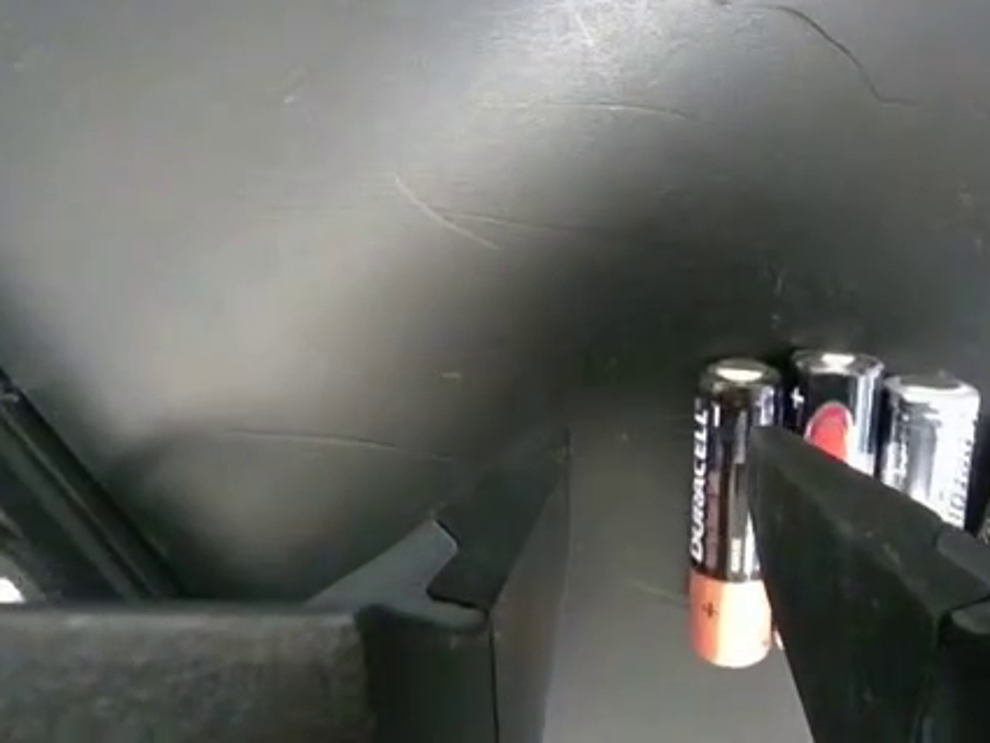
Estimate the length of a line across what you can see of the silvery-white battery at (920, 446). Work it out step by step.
True size ≈ 1.2 cm
Edge pixels: (885, 442), (971, 453)
Apparent size = √((971 − 885)² + (453 − 442)²) = 87 px
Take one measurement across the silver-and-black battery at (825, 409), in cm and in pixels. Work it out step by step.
True size ≈ 1.2 cm
Edge pixels: (790, 407), (876, 414)
Apparent size = √((876 − 790)² + (414 − 407)²) = 86 px
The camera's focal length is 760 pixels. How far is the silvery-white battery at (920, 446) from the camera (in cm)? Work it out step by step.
Depth = focal length × true size ÷ apparent size = 760 × 1.2 ÷ 87 = 10.5 cm
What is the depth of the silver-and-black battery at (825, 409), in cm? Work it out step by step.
Depth = focal length × true size ÷ apparent size = 760 × 1.2 ÷ 86 = 10.6 cm
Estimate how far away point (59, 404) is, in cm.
13.3
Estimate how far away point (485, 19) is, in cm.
11.6
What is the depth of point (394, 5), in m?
0.116
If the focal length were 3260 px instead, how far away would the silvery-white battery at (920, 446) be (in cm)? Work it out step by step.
Depth = focal length × true size ÷ apparent size = 3260 × 1.2 ÷ 87 = 45.0 cm
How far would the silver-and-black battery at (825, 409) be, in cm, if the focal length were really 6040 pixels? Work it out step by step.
Depth = focal length × true size ÷ apparent size = 6040 × 1.2 ÷ 86 = 84.3 cm
